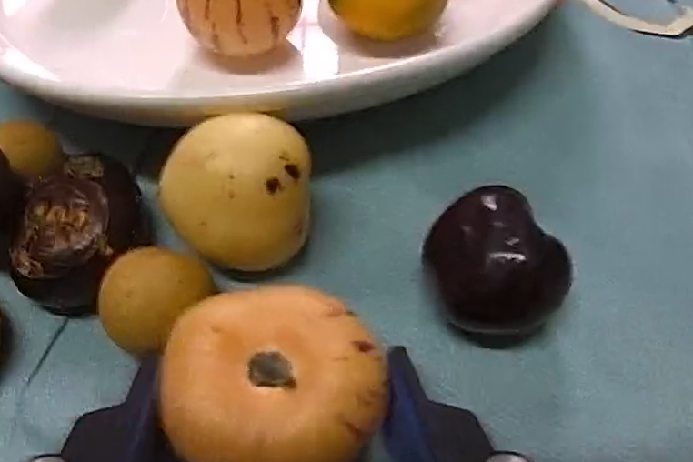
### From the camera's viewpoint, would 'go left of the dark purple fruit at (497,266)' be a good hint for finding the small yellow-brown fruit at (151,297)?
Yes.

### Is this statement false or true: the bigger pale yellow fruit at (237,193) is not to the right of the dark purple fruit at (497,266)?
True.

### Would turning the camera to the left make the small yellow-brown fruit at (151,297) drift toward the edge of the frame?
No.

### In a top-to-bottom list of what's in the photo, would the pale orange fruit at (274,402) be placed ahead of the dark purple fruit at (497,266)?
No.

